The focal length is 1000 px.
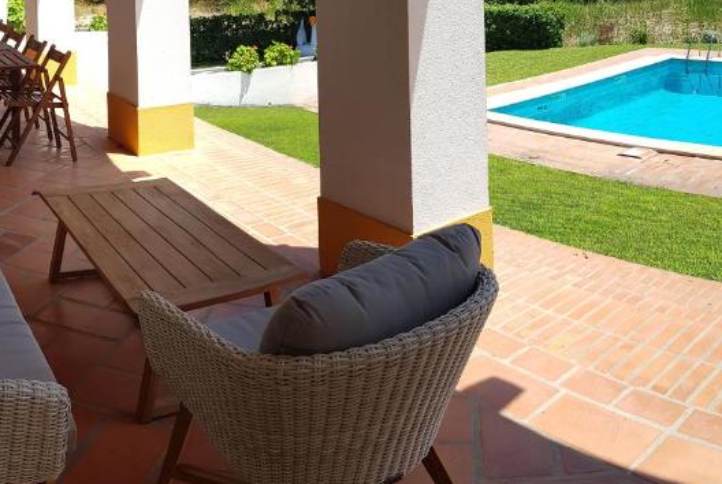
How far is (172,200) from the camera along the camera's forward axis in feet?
14.6

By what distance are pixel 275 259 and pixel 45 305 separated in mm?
1422

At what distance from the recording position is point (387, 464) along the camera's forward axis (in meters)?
2.53

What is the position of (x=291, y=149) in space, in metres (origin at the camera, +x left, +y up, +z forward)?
(0.60, 0.80, 8.58)

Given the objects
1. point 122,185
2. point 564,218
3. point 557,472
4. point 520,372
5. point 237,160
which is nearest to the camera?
point 557,472

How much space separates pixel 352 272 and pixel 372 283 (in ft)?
0.30

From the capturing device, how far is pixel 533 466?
322cm

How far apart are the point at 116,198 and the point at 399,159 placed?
1287 millimetres

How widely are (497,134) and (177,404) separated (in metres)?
6.56

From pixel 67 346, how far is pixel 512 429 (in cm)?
184

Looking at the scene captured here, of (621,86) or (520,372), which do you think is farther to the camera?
(621,86)

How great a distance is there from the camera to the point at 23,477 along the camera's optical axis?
2.45 metres

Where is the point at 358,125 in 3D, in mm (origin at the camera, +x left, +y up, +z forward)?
(10, 556, 4712)

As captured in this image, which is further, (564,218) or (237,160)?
(237,160)

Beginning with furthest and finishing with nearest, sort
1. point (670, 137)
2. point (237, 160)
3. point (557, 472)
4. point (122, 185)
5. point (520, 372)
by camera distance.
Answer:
point (670, 137), point (237, 160), point (122, 185), point (520, 372), point (557, 472)

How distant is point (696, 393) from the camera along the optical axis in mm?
3746

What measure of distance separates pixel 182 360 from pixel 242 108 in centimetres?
976

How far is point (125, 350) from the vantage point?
13.4 feet

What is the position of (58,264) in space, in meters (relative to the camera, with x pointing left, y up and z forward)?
(1.46, -0.11, 4.83)

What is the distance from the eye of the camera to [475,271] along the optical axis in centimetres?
262

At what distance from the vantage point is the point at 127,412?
3.53 metres

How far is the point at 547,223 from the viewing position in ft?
20.4
